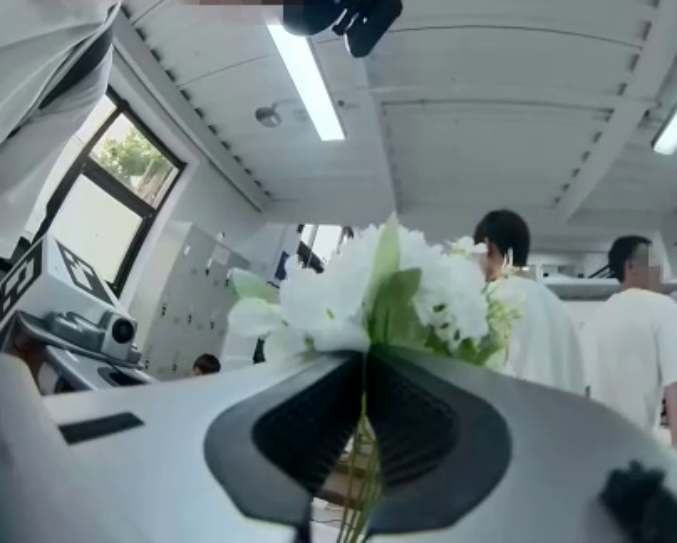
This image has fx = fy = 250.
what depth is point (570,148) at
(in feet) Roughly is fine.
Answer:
5 ft
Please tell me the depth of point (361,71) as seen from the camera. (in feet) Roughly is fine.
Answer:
4 ft
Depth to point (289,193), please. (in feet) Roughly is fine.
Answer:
11 ft
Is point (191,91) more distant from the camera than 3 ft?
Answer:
yes
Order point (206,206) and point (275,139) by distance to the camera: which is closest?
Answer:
point (275,139)
